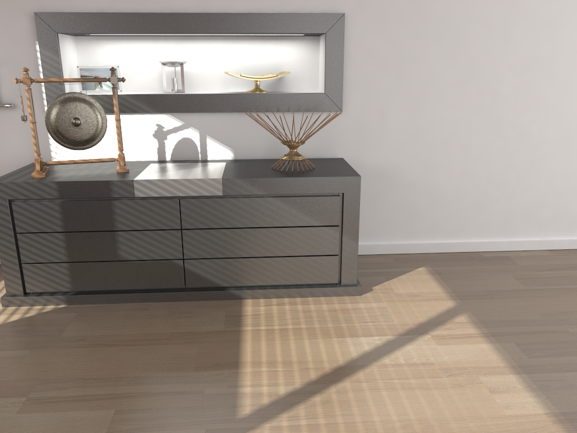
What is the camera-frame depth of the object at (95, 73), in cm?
277.9
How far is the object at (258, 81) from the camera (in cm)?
285.5
